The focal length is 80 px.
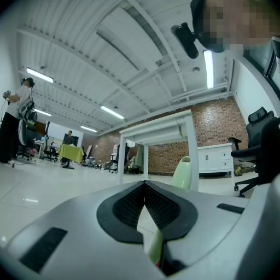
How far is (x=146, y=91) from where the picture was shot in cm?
275.9

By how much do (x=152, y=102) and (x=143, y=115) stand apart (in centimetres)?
87.3

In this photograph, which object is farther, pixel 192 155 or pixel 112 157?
pixel 112 157

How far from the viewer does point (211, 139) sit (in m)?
1.965

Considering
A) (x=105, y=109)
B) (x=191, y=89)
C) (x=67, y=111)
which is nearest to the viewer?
(x=191, y=89)

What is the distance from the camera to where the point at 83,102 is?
127.69 inches

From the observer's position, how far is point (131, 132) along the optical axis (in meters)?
0.899

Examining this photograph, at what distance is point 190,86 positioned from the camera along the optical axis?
7.451 ft

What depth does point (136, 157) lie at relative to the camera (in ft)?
9.068

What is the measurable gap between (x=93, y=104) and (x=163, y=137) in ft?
12.272

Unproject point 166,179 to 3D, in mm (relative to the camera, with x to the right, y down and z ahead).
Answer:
(710, 1056, 2046)

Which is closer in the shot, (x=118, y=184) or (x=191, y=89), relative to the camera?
(x=118, y=184)

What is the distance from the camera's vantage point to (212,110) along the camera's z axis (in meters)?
2.059

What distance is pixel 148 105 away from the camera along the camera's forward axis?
351.7cm

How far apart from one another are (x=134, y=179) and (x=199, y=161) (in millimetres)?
1689

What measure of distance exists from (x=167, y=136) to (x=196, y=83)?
2.808m

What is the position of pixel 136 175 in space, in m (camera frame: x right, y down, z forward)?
(-0.122, 1.189, 2.657)

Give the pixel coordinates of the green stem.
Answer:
(156,247)
